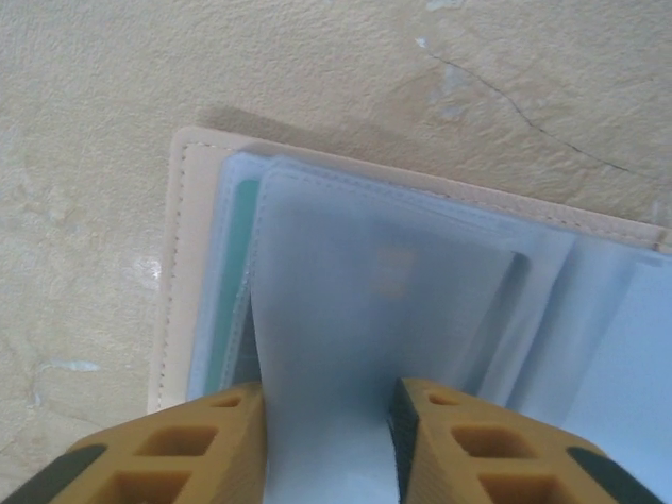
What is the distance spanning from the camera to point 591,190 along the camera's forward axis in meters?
0.087

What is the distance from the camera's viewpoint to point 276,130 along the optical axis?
92 millimetres

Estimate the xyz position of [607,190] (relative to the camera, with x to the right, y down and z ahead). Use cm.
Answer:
(5.6, -1.3, 8.6)

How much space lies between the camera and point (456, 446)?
6.5 centimetres

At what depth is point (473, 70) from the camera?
0.276 feet

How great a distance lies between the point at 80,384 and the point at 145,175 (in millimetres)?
65

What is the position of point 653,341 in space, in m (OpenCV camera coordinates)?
(0.066, 0.019, 0.087)

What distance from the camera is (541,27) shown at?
0.081 meters

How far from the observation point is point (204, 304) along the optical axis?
0.105 meters

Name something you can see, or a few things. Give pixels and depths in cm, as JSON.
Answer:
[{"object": "card holder", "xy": [170, 262], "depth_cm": 10.4}, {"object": "teal strip", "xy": [241, 262], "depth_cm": 9.2}]

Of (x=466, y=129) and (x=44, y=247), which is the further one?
(x=44, y=247)

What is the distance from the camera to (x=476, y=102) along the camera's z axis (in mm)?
85

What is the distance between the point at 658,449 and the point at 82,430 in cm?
14.8

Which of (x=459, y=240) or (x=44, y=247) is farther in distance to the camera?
(x=44, y=247)

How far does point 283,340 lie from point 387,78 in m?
0.060

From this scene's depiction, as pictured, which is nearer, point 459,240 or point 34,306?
point 459,240

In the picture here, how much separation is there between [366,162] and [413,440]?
5.7cm

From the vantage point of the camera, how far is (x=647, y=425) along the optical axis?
9.1 cm
